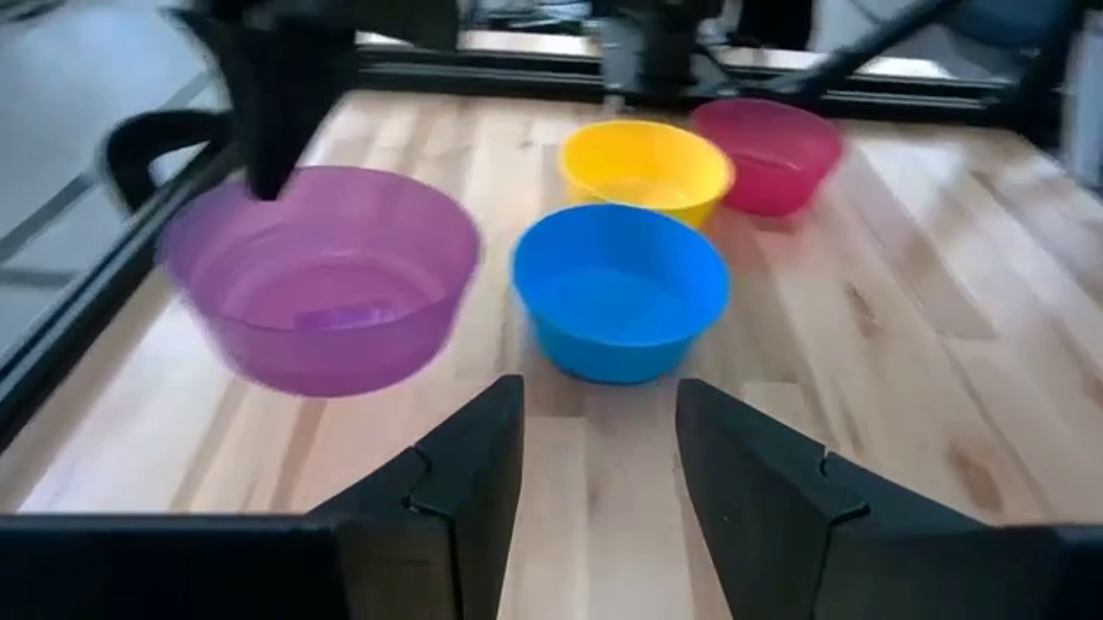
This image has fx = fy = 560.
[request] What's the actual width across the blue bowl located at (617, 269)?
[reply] Around 11.9 centimeters, I'd say.
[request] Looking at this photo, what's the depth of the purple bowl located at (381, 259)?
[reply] It's 32.8 centimeters away.
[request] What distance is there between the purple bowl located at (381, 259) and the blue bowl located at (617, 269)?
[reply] 15.2 centimeters
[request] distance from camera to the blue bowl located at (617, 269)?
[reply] About 37.7 centimeters.
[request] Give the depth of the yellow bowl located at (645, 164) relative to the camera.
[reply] Roughly 44.5 centimeters.
